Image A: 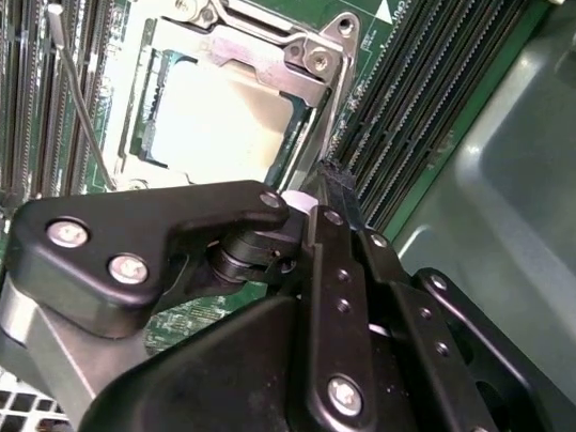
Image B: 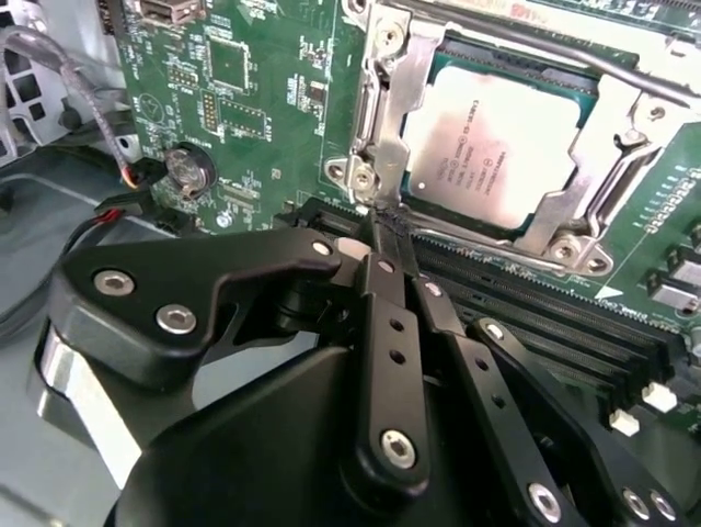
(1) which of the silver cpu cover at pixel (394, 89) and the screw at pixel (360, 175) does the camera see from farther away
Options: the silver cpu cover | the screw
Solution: the screw
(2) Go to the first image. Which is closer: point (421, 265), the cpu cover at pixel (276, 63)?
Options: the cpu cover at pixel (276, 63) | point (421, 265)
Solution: the cpu cover at pixel (276, 63)
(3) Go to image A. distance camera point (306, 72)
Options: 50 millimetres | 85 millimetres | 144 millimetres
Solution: 144 millimetres
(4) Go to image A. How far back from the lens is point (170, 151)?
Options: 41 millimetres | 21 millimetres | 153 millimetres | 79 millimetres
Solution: 153 millimetres
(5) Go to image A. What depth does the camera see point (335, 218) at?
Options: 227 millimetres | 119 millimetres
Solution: 119 millimetres
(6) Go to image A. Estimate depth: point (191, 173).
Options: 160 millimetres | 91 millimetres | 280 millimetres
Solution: 160 millimetres
